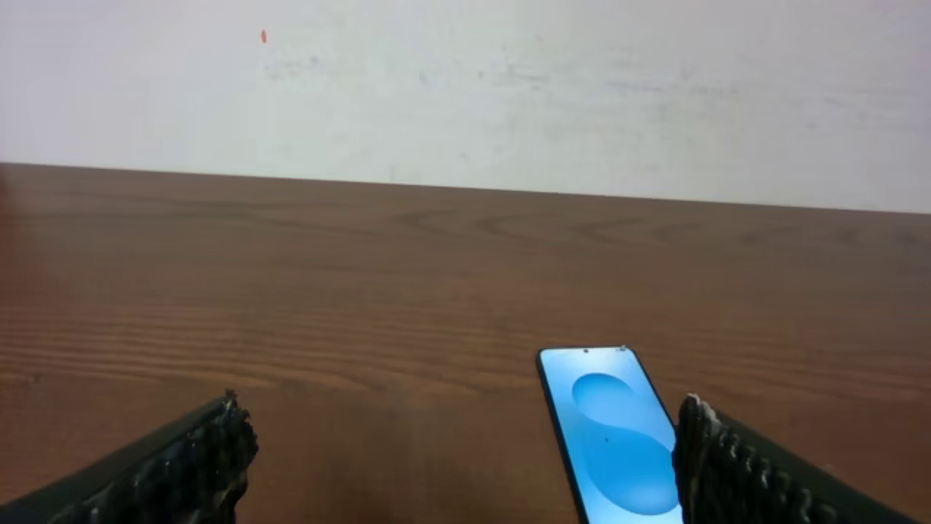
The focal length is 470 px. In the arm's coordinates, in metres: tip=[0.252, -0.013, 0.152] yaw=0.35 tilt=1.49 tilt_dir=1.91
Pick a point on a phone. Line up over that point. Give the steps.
Phone: pixel (616, 431)
Where the gripper would land: below the image
Gap right in the image: about 0.104 m
Gap up in the image: about 0.132 m
Image right, in the arm's axes = (cos(yaw), sin(yaw)) = (cos(0.35), sin(0.35)) = (0.939, 0.343)
Image up, in the arm's axes = (-sin(yaw), cos(yaw)) = (-0.343, 0.939)
Move = gap right * image right + gap up * image up = 0.104 * (0.939, 0.343) + 0.132 * (-0.343, 0.939) = (0.052, 0.160) m
Target = tip + move = (0.252, -0.013) + (0.052, 0.160) = (0.304, 0.147) m
Length of the move = sqrt(0.052^2 + 0.160^2) = 0.168 m
Already lined up (within 0.02 m)? 0.168 >= 0.02, so no
